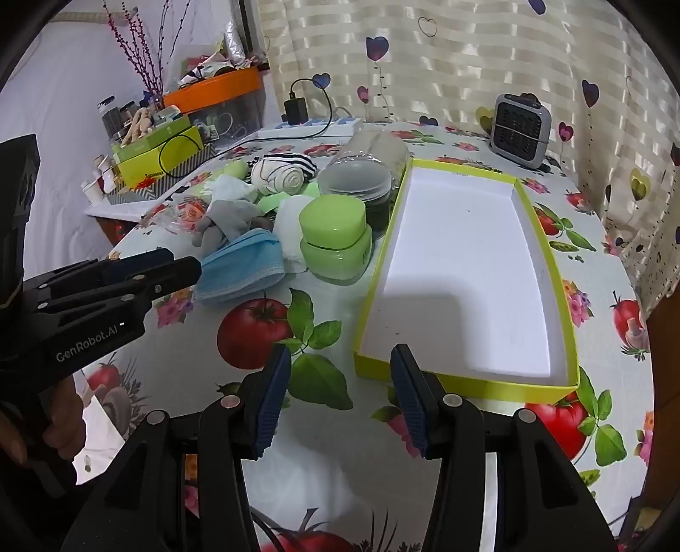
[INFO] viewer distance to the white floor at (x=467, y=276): 0.211 m
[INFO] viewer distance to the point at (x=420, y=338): 0.179 m
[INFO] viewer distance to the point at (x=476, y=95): 0.414 m
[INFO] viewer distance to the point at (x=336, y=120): 0.528 m
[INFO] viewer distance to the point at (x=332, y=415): 0.151 m
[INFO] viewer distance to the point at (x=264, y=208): 0.309 m
